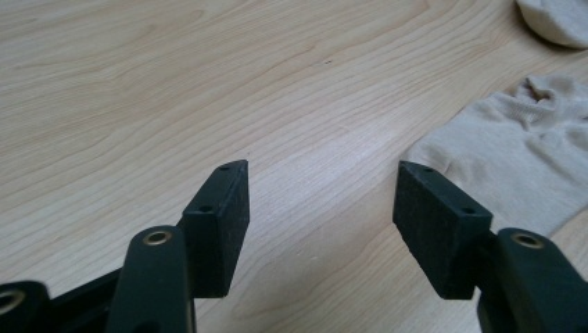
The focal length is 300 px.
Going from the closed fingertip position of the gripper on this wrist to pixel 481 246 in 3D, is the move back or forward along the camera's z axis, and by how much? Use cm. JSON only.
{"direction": "back", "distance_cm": 4.2}

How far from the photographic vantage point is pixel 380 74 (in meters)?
0.217

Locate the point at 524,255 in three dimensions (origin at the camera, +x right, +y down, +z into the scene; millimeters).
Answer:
(47, 18, 60)

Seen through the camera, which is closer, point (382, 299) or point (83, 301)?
point (83, 301)

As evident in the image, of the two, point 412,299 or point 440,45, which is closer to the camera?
point 412,299

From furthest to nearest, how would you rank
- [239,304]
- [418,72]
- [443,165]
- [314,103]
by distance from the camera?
[418,72] → [314,103] → [443,165] → [239,304]

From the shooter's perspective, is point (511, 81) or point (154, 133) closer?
point (154, 133)

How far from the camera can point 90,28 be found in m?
0.237

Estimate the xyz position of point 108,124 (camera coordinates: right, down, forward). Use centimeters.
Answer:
(-11.3, -2.6, 18.3)

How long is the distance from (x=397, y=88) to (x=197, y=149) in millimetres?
141

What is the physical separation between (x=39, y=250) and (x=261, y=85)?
15.2 centimetres

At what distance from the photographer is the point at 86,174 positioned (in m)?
0.164

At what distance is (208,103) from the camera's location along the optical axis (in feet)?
0.643

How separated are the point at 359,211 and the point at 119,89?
0.174 m

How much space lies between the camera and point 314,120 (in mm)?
191

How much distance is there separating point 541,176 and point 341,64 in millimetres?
142

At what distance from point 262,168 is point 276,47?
0.111 metres

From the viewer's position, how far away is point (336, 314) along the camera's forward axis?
0.424 feet

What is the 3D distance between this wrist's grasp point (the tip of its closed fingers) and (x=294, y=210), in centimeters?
4.7

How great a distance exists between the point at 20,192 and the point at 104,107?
0.066 m

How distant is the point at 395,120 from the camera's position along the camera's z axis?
0.193 m

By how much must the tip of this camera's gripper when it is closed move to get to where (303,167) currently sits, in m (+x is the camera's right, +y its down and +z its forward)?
(-0.005, -0.006, 0.058)

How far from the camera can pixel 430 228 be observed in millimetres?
82

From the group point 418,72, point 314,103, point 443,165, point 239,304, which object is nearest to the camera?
point 239,304

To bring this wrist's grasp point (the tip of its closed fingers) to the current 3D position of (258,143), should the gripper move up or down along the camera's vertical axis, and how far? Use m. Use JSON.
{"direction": "up", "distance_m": 0.020}

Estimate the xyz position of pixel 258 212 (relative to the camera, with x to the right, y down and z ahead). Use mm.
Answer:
(-17, 24, 154)

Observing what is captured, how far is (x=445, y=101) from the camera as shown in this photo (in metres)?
0.204
